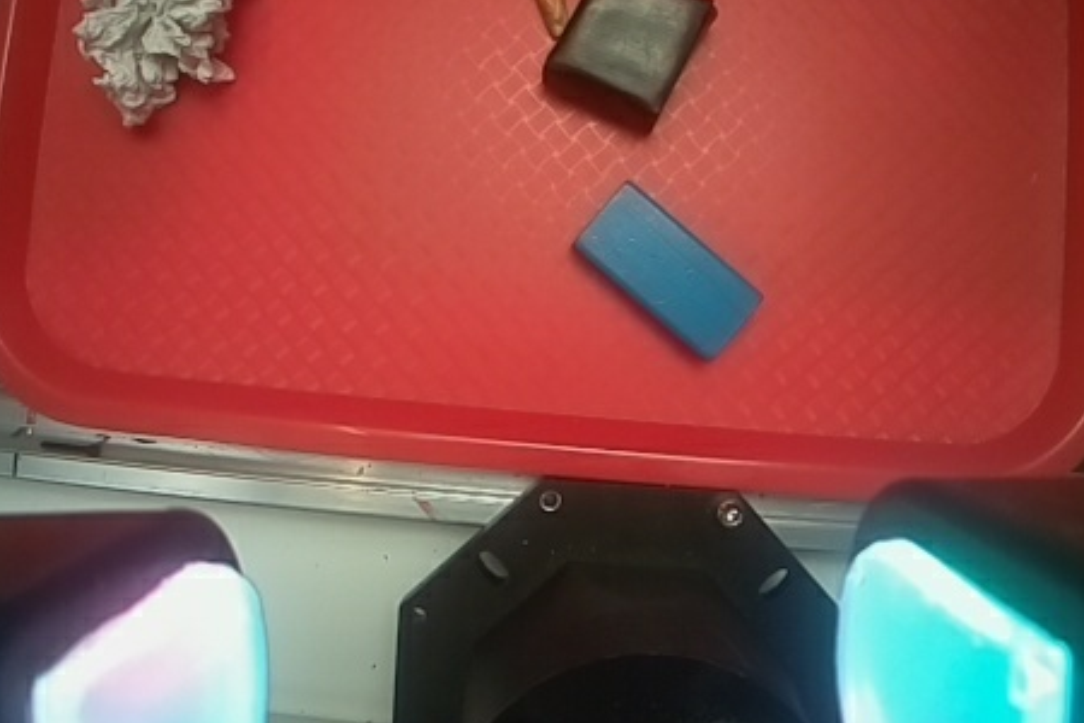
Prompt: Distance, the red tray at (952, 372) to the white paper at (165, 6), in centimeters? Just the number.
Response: 31.4

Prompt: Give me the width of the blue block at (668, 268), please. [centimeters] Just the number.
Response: 3.1

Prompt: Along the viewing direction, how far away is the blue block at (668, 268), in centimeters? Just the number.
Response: 27.8

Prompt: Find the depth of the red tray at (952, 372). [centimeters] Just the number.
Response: 28.5

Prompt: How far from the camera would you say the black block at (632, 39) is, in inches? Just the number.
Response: 10.9

